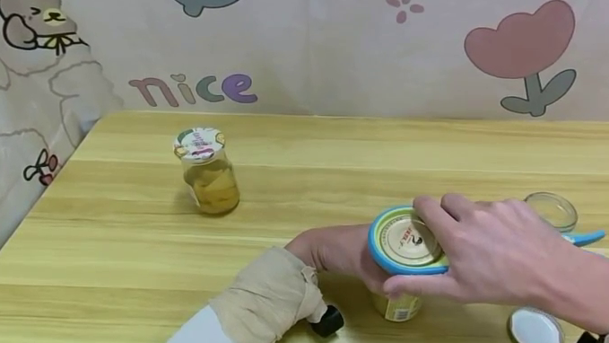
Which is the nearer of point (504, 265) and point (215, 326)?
point (504, 265)

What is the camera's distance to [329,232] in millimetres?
427

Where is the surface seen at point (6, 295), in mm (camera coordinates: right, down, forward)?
(-332, 153, 499)

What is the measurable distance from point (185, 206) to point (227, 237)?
0.085 metres

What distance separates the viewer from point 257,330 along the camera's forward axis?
38.6 cm

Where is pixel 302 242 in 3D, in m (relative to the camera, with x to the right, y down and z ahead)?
(-0.002, 0.080, 0.433)

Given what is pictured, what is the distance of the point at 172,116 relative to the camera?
2.380 feet

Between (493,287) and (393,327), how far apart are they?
168 mm

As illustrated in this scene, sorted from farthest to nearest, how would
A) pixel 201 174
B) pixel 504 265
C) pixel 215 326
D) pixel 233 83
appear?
pixel 233 83 > pixel 201 174 > pixel 215 326 > pixel 504 265

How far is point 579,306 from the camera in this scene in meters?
0.282

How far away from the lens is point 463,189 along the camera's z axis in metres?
0.569

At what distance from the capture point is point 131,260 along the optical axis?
0.528m

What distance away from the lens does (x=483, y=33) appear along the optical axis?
1.808 feet

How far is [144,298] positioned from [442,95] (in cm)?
52.3

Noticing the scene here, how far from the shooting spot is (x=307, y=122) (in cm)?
70.1

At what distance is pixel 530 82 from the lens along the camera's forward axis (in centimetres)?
62.0

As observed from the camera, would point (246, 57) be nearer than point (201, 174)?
No

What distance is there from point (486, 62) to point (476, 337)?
0.414 metres

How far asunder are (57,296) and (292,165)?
332 millimetres

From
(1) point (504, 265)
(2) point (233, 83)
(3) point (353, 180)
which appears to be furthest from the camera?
(2) point (233, 83)

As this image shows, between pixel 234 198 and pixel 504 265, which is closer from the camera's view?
pixel 504 265

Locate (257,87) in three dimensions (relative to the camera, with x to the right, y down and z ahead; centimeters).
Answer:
(-7.5, -15.2, 68.1)

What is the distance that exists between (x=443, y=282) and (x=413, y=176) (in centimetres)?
28.2
